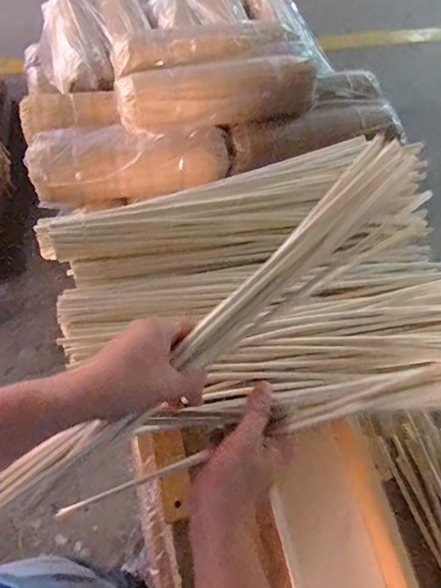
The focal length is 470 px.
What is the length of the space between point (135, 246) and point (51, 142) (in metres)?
0.963

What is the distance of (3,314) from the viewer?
1.632m

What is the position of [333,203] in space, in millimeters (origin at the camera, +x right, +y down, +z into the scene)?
(101, -81, 422)

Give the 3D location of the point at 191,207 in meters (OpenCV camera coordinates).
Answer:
(-0.036, -0.108, 0.590)

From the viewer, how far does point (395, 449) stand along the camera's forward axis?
66.6cm

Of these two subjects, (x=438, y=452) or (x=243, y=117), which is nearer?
(x=438, y=452)

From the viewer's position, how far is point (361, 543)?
51.2 cm

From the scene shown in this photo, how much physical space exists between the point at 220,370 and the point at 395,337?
0.696 ft

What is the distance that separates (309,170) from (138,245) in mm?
243

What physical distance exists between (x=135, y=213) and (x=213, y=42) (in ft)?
3.504

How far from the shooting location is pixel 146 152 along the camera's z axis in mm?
1393

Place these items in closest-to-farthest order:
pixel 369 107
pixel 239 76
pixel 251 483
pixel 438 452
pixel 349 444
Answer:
pixel 251 483
pixel 349 444
pixel 438 452
pixel 239 76
pixel 369 107

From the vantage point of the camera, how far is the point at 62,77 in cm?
155.7

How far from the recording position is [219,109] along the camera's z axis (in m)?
1.396

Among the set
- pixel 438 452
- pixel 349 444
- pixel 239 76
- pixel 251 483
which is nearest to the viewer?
pixel 251 483

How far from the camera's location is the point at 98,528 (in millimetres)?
1297

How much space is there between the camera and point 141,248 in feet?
1.966

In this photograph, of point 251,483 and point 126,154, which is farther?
point 126,154

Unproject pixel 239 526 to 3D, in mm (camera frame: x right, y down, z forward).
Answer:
(15, 192, 380)

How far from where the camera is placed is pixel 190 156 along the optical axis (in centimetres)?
146.3

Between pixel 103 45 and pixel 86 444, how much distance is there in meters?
1.510

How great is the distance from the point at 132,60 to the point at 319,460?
4.133 ft

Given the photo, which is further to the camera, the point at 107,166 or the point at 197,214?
the point at 107,166
